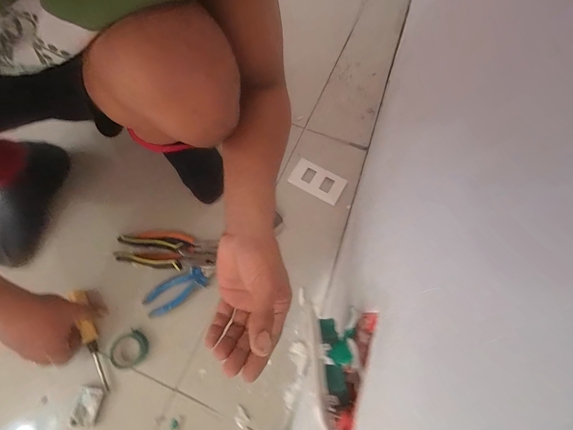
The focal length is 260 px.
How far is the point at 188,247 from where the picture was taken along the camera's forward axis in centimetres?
52.4

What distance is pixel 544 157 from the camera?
0.167 meters

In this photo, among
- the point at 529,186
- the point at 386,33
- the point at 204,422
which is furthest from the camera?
the point at 386,33

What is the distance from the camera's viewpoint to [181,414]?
0.443 meters

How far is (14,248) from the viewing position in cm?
50.1

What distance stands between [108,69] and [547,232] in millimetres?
364

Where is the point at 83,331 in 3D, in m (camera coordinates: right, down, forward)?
(-0.356, 0.204, 0.465)

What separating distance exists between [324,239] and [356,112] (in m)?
0.332

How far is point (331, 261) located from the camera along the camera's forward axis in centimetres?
62.8

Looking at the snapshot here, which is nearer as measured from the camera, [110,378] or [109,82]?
[109,82]

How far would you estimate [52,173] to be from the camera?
55.8 centimetres

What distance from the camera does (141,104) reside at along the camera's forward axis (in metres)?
0.226

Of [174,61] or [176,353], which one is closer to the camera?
[174,61]

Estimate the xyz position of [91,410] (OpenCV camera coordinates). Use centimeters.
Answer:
(-32.4, 32.5, 43.9)

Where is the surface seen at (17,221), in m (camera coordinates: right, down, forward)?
(-0.522, 0.013, 0.514)

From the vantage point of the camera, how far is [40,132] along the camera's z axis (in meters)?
0.552

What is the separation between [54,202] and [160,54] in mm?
528

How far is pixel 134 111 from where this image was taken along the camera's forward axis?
0.776 ft

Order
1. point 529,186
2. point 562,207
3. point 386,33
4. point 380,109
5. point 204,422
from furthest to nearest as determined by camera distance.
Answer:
point 386,33, point 380,109, point 204,422, point 529,186, point 562,207

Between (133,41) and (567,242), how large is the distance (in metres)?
0.348

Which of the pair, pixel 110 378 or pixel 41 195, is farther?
pixel 41 195

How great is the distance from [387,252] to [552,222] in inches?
10.49

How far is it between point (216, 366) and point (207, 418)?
7.7cm
